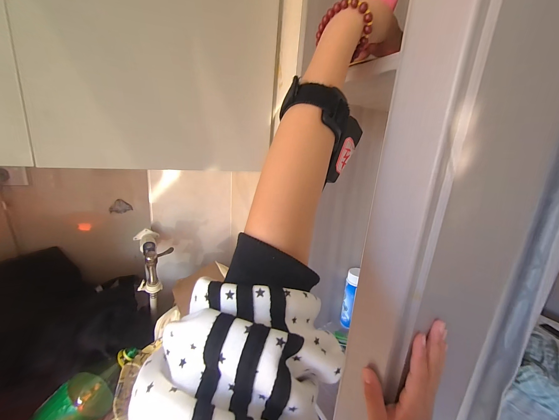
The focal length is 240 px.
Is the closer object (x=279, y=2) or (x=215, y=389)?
(x=215, y=389)

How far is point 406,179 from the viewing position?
0.784 feet

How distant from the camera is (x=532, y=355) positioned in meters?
1.308

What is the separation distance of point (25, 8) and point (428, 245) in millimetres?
501

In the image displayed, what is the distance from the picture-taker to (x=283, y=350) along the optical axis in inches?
5.03

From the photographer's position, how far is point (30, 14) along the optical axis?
268 millimetres

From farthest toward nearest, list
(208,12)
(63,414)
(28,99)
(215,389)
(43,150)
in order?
1. (63,414)
2. (208,12)
3. (43,150)
4. (28,99)
5. (215,389)

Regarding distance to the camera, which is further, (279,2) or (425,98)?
(279,2)

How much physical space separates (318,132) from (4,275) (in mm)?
897

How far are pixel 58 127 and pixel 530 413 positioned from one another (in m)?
1.997

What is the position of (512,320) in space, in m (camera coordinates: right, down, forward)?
(0.474, 0.225, 0.488)

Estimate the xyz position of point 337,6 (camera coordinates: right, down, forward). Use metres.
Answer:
(0.053, -0.187, 0.221)

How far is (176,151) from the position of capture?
42.0 centimetres

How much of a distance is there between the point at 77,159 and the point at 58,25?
16.7 cm

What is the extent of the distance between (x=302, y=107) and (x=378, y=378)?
306 millimetres

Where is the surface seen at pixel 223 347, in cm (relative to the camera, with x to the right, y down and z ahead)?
(-3.0, 7.3, 12.7)

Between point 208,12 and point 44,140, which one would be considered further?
point 208,12

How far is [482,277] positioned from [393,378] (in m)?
0.215

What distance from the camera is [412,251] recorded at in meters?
0.235

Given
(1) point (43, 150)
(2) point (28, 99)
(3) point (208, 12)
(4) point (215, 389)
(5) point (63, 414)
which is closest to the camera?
(4) point (215, 389)

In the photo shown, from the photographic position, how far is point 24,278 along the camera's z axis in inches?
26.24

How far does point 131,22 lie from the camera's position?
1.094ft

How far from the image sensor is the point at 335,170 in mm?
246
